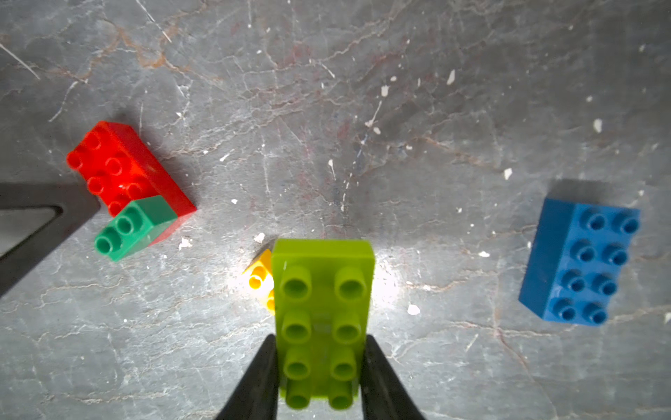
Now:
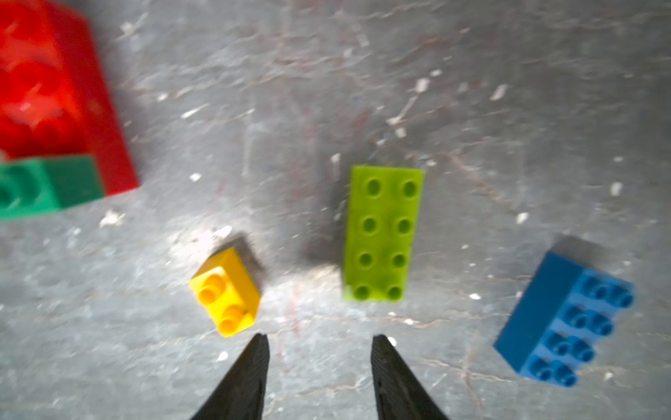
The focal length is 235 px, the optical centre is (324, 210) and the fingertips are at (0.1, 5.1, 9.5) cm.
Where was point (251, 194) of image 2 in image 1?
[274, 204]
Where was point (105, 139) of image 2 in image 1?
[167, 186]
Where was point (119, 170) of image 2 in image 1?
[183, 204]
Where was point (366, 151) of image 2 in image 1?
[353, 151]
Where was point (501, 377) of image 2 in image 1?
[538, 331]
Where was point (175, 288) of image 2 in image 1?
[233, 287]
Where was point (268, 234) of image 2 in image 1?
[293, 232]
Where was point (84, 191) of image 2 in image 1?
[164, 214]
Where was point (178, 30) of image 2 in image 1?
[209, 106]
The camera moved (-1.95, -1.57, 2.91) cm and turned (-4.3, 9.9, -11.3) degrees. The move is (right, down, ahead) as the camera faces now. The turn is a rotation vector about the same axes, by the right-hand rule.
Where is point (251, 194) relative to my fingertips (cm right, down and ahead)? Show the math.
Same point in image 1: (274, 204)
Lens distortion: small
Without the rotation = (274, 204) rotated by (4.3, -9.9, 11.3) degrees = (233, 171)
Parallax in y = 171 − 194 = -23 px
Pixels from centre = 171 − 210 = -39 px
Depth = (focal length × move down − pixels from centre × move ahead) ÷ parallax = (235 × (-1.57) − (-39) × 2.91) ÷ (-23) = (-368.95 − (-113.49)) ÷ (-23) = -255.46 ÷ (-23) = 11.1 cm
Right of the camera = (x − centre x) × depth ÷ focal length = (251 − 324) × 11.1 ÷ 235 = -3.4 cm
Down from the camera = (y − centre y) × depth ÷ focal length = (194 − 210) × 11.1 ÷ 235 = -0.8 cm
From the fingertips = (right, down, depth) − fingertips = (-3.4, -0.8, 11.1) − (0.1, 5.1, 9.5) = (-3.5, -5.9, 1.6) cm
Between the fingers? no
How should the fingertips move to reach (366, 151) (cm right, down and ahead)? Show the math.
Same point in image 1: (353, 151)
Lens distortion: small
Without the rotation = (353, 151) rotated by (4.3, -9.9, 11.3) degrees = (326, 136)
Parallax in x = 326 − 366 = -40 px
Pixels from centre = 326 − 324 = 2 px
Depth = (focal length × move right − pixels from centre × move ahead) ÷ parallax = (235 × (-1.95) − 2 × 2.91) ÷ (-40) = (-458.25 − 5.82) ÷ (-40) = -464.07 ÷ (-40) = 11.6 cm
Right of the camera ≈ 2.1 cm
Down from the camera ≈ -2.7 cm
From the fingertips = (right, down, depth) − fingertips = (2.1, -2.7, 11.6) − (0.1, 5.1, 9.5) = (2.0, -7.8, 2.1) cm
Between the fingers? no
